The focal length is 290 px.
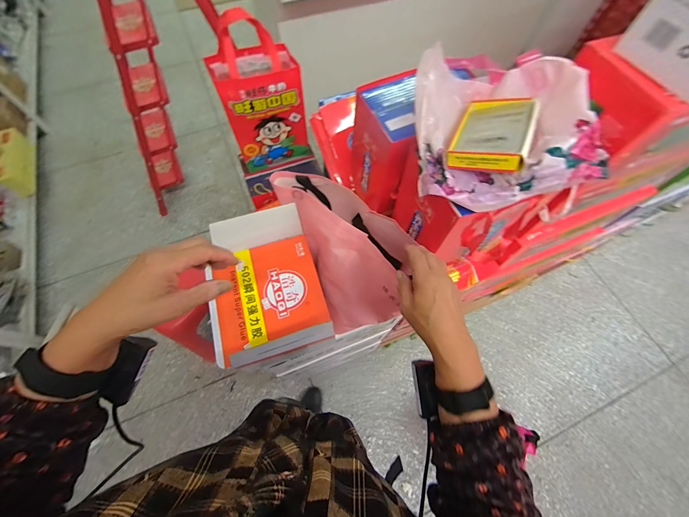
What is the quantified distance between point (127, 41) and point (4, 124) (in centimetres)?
137.6

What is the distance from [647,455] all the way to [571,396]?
0.30 m

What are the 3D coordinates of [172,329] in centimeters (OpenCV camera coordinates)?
(-59.4, 24.5, 100.3)

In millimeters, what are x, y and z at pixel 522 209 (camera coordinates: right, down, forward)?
(299, -82, 487)

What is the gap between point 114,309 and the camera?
10.56 inches

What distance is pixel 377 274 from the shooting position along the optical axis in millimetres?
536

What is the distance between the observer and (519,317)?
1445 millimetres

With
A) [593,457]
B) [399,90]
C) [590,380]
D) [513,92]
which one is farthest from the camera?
[590,380]

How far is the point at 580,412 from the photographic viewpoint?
4.115 ft

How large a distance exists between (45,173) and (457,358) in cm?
261.6

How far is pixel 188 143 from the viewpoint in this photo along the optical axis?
1.91 meters

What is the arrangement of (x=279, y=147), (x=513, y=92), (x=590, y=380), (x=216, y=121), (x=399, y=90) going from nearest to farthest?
(x=513, y=92), (x=399, y=90), (x=279, y=147), (x=590, y=380), (x=216, y=121)

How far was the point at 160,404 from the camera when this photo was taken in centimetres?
126.7

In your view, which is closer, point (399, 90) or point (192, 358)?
point (399, 90)

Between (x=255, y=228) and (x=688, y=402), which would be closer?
(x=255, y=228)

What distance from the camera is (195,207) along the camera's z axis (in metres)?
1.70

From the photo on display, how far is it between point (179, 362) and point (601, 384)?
192.8cm

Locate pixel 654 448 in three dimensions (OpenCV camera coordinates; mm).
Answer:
(1263, 774, 1184)

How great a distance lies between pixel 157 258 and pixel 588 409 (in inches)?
67.36

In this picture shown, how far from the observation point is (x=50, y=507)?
0.853ft

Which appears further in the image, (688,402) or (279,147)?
(688,402)

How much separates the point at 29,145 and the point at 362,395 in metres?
2.17

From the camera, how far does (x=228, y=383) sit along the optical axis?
1.29 m
